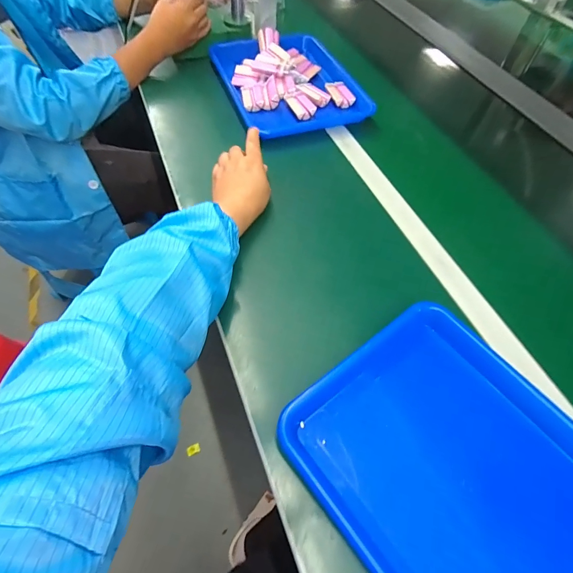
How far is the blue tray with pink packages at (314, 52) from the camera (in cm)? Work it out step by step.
Endpoints: (209, 50), (376, 110)
True size ≈ 36.6 cm
Apparent size = √((376 - 209)² + (110 - 50)²) = 177 px
Focal length ≈ 340 px
Distance from the camera = focal length × true size / apparent size = 340 × 36.6 / 177 = 70.3 cm
